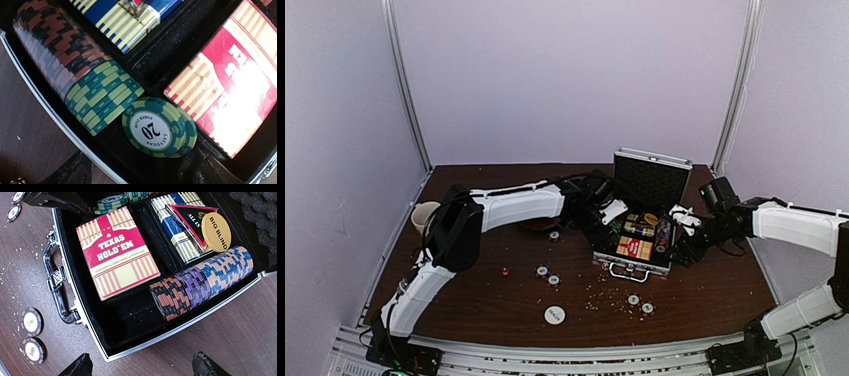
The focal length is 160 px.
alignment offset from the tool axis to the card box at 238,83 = 58mm right, 46mm up
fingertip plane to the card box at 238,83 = 14mm
